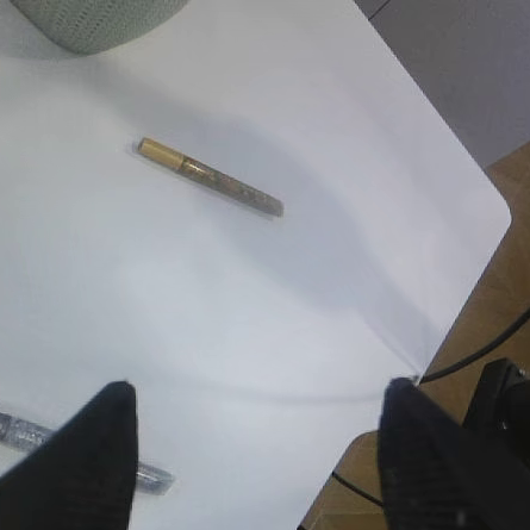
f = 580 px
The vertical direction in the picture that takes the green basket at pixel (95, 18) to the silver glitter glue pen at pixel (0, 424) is down.
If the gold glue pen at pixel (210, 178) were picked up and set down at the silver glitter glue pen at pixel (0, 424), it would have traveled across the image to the left.
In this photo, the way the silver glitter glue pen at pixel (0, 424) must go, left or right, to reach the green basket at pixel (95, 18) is right.
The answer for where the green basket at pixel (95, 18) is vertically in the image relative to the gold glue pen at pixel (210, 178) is up.
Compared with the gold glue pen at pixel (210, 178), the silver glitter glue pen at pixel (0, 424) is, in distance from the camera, closer.
